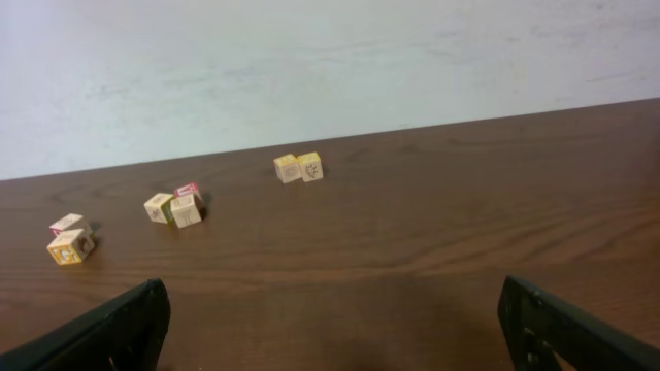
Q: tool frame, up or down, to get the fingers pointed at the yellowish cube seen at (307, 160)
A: Down
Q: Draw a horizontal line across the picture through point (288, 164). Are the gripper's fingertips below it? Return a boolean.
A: True
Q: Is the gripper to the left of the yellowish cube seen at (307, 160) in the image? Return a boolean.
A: False
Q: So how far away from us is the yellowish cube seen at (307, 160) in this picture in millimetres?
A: 472 millimeters
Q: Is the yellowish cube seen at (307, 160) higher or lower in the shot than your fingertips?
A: Higher
